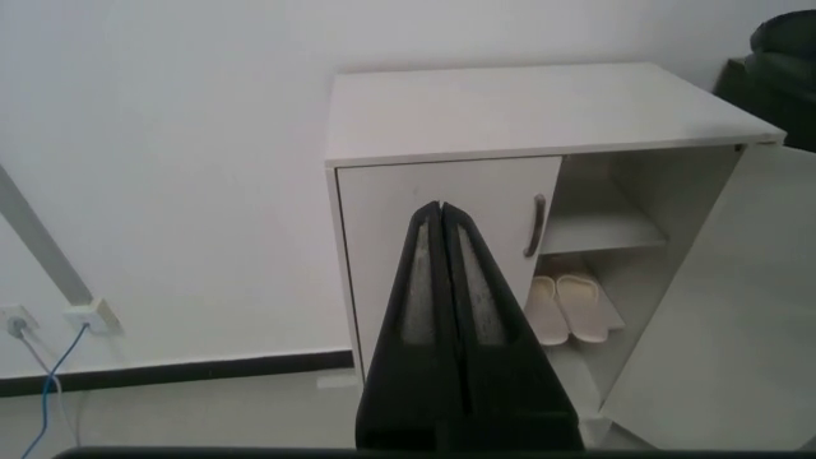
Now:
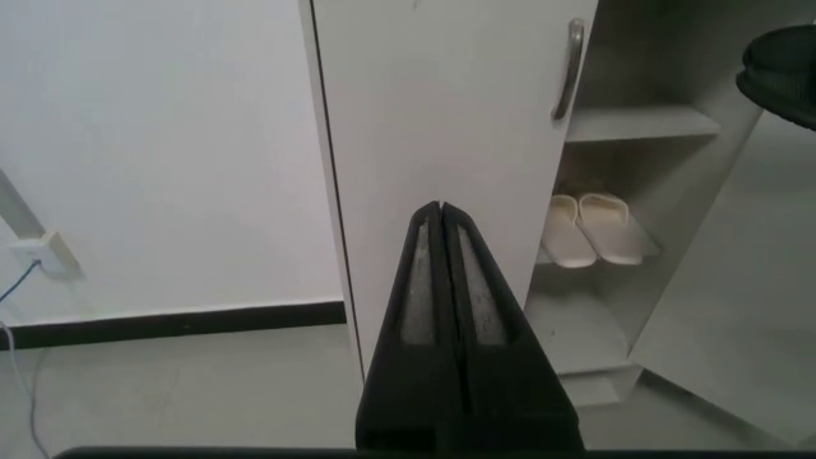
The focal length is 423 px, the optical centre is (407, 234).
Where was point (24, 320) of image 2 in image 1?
[70, 369]
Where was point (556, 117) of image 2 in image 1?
[527, 255]
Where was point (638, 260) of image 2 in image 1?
[603, 338]
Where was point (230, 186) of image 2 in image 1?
[254, 262]
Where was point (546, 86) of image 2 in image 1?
[519, 235]
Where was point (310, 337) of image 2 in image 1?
[321, 381]
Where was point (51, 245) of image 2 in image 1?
[98, 310]
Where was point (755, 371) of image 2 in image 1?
[701, 432]
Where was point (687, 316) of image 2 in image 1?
[646, 384]
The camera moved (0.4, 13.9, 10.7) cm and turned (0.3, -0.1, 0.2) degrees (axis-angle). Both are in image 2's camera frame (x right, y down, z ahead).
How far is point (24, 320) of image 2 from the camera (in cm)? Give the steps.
In image 1: (70, 369)
Lens distortion: small
Without the rotation = (70, 369) rotated by (-0.3, 0.1, -0.2) degrees = (71, 372)
Disparity in y = 372 - 320 = 52 px
Pixels from centre = 372 - 234 = 138 px
Depth = (focal length * move down - pixels from centre * move ahead) / disparity = (423 * 13.9 - 138 * 10.7) / 52 = (5879.7 - 1476.6) / 52 = 4403.1 / 52 = 84.7 cm
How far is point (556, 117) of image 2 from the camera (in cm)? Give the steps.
In image 1: (527, 255)
Lens distortion: small
Without the rotation = (527, 255) rotated by (-0.3, 0.1, -0.2) degrees = (528, 257)
Disparity in y = 257 - 117 = 140 px
Pixels from centre = 257 - 234 = 23 px
Depth = (focal length * move down - pixels from centre * move ahead) / disparity = (423 * 13.9 - 23 * 10.7) / 140 = (5879.7 - 246.1) / 140 = 5633.6 / 140 = 40.2 cm
